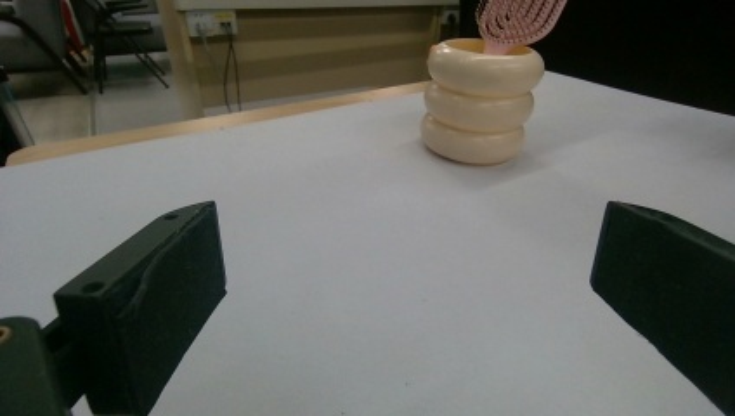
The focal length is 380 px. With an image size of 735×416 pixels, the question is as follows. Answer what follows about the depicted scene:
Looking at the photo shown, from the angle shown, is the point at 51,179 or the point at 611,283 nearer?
the point at 611,283

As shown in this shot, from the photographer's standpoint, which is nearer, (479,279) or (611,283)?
(611,283)

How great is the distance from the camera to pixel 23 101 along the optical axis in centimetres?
254.7

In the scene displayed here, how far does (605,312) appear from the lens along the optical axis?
0.704 ft

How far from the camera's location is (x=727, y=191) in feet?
1.11

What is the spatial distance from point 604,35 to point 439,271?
105.8 cm

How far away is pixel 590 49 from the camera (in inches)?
40.24

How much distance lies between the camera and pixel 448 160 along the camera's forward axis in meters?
0.37

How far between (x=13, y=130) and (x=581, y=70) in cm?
173.6

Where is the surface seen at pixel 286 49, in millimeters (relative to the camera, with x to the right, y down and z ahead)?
(-337, -663, 1563)

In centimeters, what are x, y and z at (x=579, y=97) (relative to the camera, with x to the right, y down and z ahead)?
(31.5, -16.4, 55.5)

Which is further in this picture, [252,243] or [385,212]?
[385,212]

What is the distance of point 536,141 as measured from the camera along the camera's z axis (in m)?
0.42

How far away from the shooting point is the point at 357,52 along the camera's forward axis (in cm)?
173.8

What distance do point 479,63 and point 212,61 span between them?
1.39 m

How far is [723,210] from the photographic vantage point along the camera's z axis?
31.2 centimetres

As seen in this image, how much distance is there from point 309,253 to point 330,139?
0.620ft
